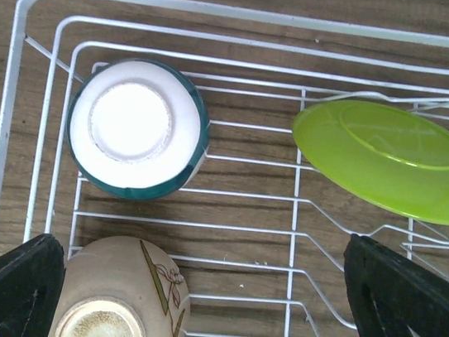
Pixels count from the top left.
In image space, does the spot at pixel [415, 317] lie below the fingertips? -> Yes
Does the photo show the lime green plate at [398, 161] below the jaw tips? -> No
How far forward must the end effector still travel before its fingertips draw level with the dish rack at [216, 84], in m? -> 0.232 m
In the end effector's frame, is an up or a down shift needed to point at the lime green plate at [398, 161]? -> Down
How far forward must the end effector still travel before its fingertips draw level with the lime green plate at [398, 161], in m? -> 0.108 m
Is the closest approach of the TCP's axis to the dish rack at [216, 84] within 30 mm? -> Yes
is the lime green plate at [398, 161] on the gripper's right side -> Yes
